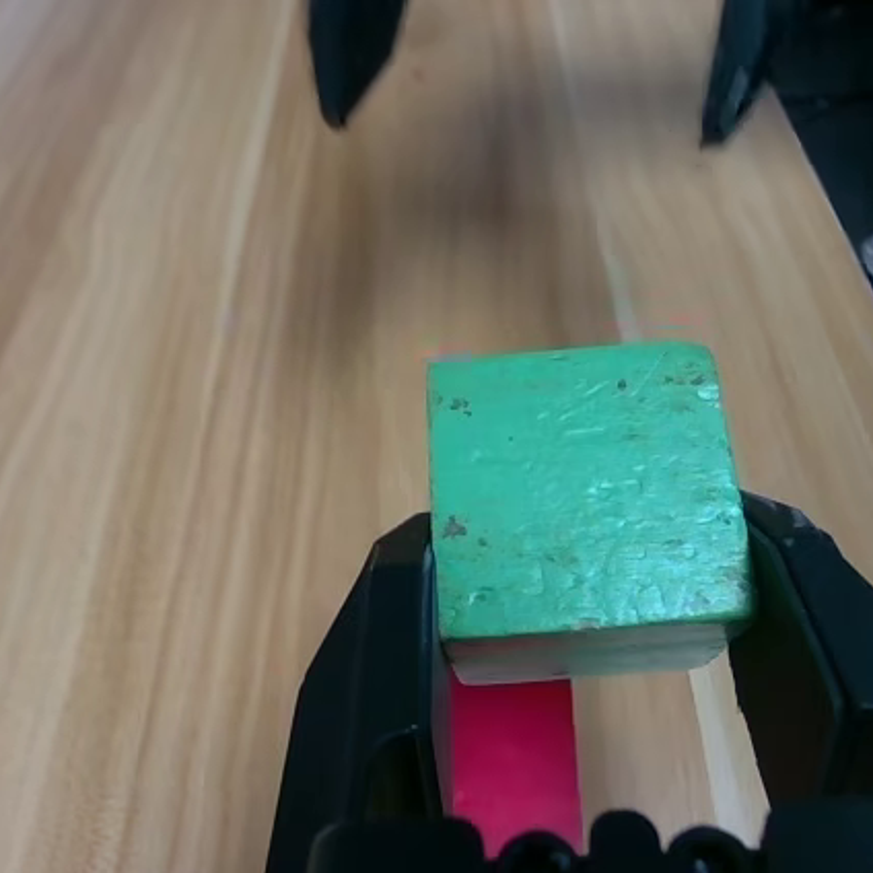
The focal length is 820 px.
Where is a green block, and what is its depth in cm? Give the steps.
Position in the image: (587, 524)
Edges: (433, 523), (739, 500)
Apparent size = sqrt((739 - 433)^2 + (523 - 500)^2) = 307 px
True size: about 4.0 cm
Distance from the camera = focal length * true size / apparent size = 820 * 4.0 / 307 = 10.7 cm
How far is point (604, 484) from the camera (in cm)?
10.7
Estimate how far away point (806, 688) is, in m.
0.09
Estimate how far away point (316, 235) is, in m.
0.32
